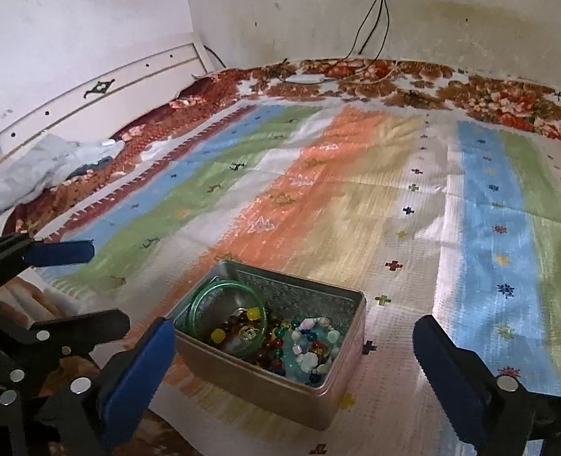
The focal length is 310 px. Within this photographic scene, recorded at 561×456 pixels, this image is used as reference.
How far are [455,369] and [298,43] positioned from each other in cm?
133.9

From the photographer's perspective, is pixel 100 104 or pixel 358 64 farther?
pixel 358 64

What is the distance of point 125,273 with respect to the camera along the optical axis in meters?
0.384

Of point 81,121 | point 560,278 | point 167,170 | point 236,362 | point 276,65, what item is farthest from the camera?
point 276,65

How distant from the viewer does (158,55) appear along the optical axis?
1.118 metres

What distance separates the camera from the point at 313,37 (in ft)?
3.550

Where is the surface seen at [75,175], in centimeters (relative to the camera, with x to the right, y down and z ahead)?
(-56.8, -15.0, 69.4)

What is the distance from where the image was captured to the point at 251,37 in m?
1.199

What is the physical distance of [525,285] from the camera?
0.882ft

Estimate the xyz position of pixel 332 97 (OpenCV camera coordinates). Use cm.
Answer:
(16.3, -42.1, 90.7)

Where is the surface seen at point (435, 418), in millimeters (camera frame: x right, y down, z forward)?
(118, 148, 180)

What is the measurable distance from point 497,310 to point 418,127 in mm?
524

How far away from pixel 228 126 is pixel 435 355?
831 millimetres

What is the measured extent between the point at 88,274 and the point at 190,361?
26.8 cm

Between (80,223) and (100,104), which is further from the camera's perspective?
(100,104)

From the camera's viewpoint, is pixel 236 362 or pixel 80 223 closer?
pixel 236 362

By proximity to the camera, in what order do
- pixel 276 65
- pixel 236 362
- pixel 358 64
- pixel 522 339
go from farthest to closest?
pixel 276 65
pixel 358 64
pixel 522 339
pixel 236 362

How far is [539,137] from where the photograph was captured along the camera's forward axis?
0.575 meters

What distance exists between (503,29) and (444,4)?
236 millimetres

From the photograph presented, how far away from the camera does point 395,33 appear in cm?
92.2

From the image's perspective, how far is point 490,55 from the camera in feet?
2.562

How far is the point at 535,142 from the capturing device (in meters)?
0.553

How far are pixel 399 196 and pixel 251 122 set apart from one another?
1.722ft
